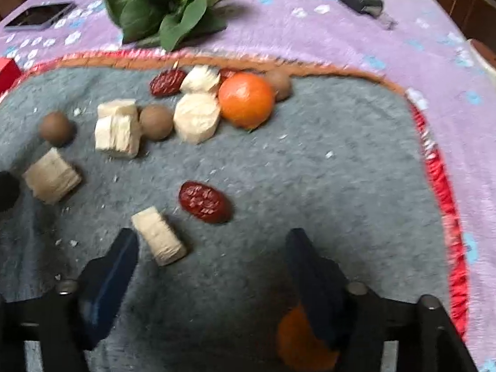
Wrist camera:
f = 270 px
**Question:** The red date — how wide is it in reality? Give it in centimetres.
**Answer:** ~1.8 cm

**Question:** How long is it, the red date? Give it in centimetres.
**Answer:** ~3.1 cm

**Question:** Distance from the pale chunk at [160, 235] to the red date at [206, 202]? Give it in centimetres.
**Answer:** ~2.9 cm

